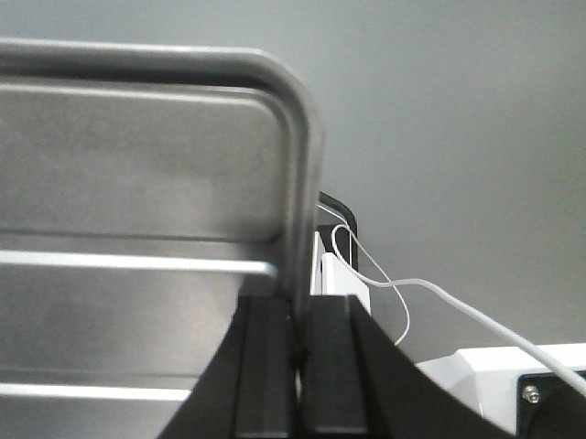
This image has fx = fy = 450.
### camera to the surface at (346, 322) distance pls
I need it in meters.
0.109

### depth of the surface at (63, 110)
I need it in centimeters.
11.7

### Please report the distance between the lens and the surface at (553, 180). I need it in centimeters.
110.5

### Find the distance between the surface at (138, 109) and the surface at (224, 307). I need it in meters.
0.057

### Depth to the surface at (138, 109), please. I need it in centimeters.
11.9

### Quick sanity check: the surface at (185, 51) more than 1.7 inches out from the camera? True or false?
true

